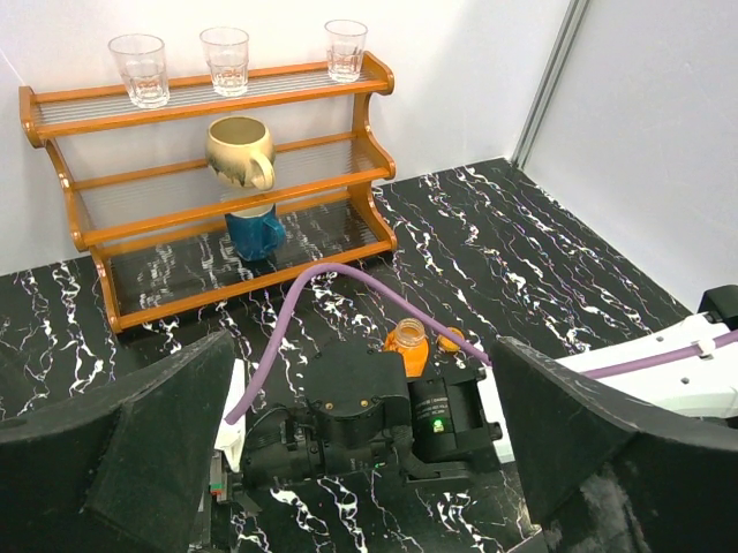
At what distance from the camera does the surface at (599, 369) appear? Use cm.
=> 32
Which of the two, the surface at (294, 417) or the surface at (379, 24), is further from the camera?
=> surface at (379, 24)
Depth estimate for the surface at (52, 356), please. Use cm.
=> 65
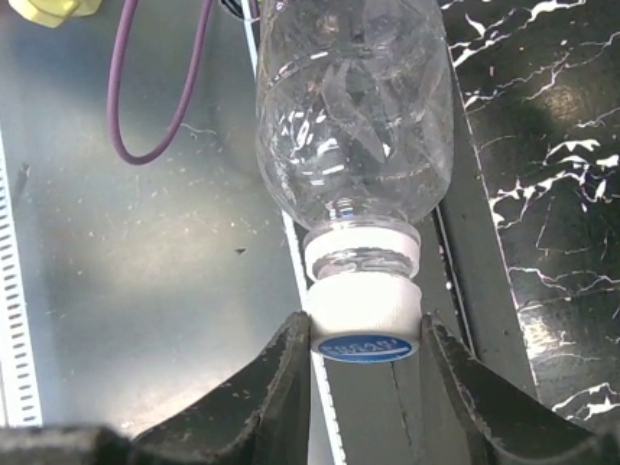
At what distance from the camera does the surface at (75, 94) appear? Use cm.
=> 63
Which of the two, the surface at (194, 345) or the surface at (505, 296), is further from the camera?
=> surface at (194, 345)
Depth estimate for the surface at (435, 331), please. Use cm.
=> 12
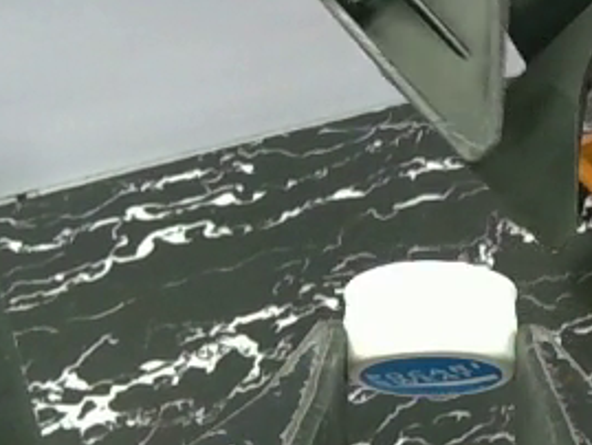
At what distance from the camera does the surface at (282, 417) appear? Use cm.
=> 10
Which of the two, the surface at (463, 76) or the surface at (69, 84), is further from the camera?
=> surface at (69, 84)
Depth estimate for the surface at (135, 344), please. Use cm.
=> 68
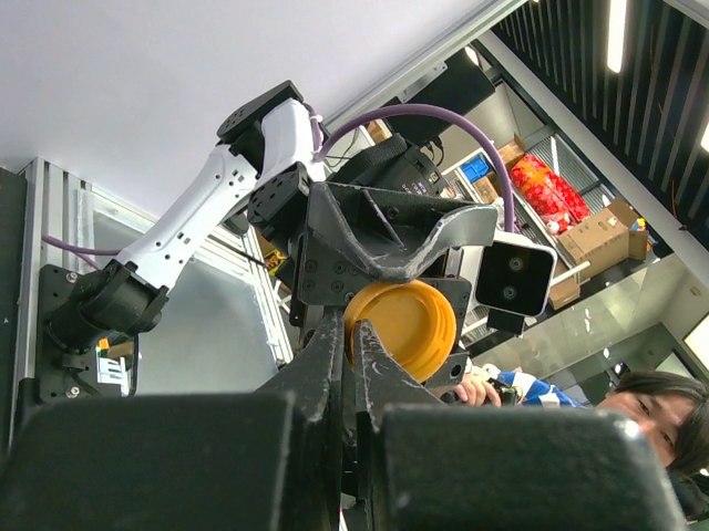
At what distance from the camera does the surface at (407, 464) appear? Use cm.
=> 3
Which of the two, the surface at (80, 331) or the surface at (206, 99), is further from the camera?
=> surface at (206, 99)
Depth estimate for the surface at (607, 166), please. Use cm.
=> 394
